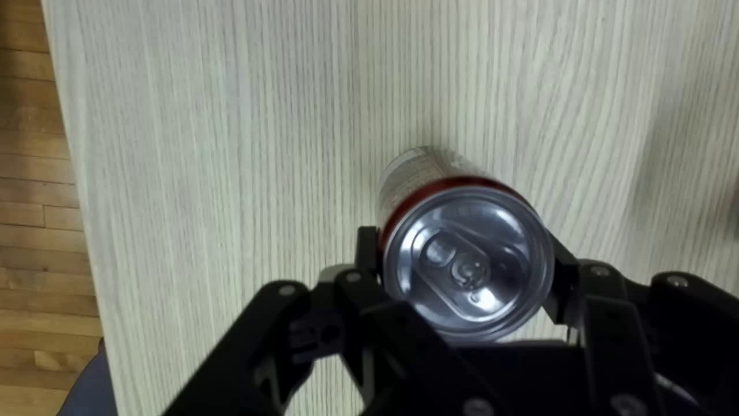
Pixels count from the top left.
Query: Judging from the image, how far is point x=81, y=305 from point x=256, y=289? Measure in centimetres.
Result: 106.9 centimetres
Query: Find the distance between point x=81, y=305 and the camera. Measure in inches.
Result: 42.4 inches
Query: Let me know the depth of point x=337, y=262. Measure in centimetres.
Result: 26.7 centimetres
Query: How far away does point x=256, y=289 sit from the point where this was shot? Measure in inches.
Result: 10.7 inches
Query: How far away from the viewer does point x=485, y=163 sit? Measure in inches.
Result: 9.8 inches
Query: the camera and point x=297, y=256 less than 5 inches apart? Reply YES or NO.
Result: NO
